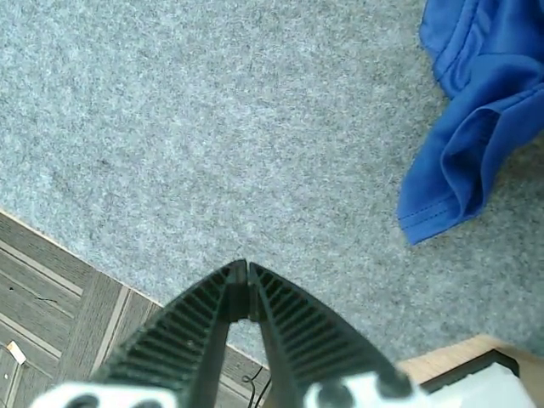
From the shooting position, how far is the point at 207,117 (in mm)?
251

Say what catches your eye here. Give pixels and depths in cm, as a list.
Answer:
- blue shirt (476, 127): 18.1 cm

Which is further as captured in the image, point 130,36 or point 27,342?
point 27,342

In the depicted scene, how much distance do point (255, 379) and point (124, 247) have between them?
0.829 metres

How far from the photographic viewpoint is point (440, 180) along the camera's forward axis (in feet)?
0.670

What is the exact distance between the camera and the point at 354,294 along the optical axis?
0.790ft

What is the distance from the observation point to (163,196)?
26.8 cm

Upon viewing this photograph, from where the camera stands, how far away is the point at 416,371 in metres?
0.239

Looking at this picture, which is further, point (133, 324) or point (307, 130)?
point (133, 324)

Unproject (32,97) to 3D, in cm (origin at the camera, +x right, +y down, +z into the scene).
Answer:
(-17.6, -8.0, 28.5)

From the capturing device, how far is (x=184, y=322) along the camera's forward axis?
9.9 cm

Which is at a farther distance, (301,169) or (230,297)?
(301,169)

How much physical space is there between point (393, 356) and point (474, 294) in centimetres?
6.2

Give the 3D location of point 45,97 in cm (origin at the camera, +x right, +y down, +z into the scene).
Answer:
(-16.5, -7.9, 28.2)

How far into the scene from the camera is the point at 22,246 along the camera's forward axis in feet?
3.619

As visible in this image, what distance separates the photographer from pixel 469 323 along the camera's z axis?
0.222 m

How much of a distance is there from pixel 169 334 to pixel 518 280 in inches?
7.90

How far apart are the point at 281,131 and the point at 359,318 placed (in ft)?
0.417
